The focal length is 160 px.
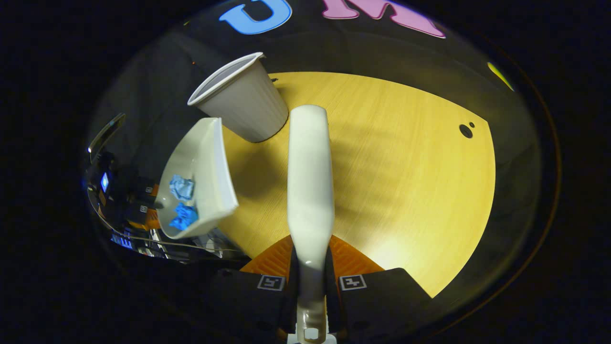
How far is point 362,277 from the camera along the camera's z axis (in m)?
0.060

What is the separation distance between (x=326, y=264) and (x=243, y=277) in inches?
2.14

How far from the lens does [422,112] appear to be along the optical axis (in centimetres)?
24.6

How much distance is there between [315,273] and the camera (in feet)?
0.279

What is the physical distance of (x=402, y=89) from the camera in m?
0.275

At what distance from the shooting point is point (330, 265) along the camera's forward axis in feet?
0.272

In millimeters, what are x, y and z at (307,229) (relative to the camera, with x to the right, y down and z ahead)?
(1, 37, 88)

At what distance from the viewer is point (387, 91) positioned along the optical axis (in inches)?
11.34

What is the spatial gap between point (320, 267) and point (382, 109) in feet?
1.150

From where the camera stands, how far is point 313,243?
0.288 feet

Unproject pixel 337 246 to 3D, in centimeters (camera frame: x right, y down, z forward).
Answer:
(2.5, 6.4, 10.8)

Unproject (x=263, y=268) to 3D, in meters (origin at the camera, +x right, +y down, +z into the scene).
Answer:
(-0.028, 0.067, 0.079)

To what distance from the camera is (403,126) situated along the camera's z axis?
0.847 ft

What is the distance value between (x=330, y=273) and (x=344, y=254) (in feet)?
0.084

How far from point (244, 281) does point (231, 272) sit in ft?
0.037

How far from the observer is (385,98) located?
286 mm
